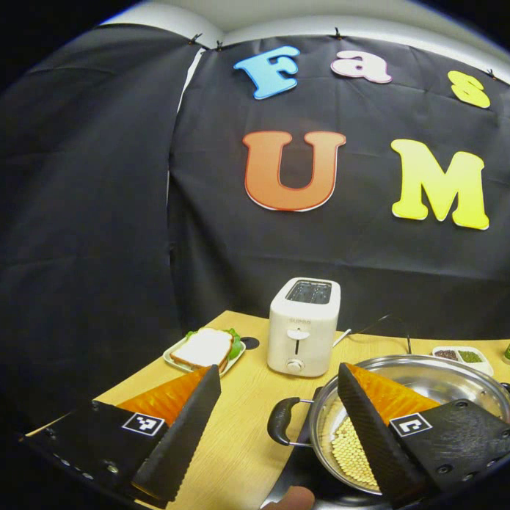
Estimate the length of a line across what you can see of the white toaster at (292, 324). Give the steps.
Real size ≈ 11.4 cm
Edge pixels: (269, 321), (335, 331)
Apparent size = √((335 − 269)² + (331 − 321)²) = 67 px
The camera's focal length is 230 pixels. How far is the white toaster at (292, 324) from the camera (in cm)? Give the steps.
Distance = focal length × real size / apparent size = 230 × 11.4 / 67 = 39.1 cm
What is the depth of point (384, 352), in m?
0.489
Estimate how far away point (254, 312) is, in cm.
74.7
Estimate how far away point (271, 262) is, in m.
0.702
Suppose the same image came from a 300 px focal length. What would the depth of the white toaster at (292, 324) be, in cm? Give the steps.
Distance = focal length × real size / apparent size = 300 × 11.4 / 67 = 51.0 cm
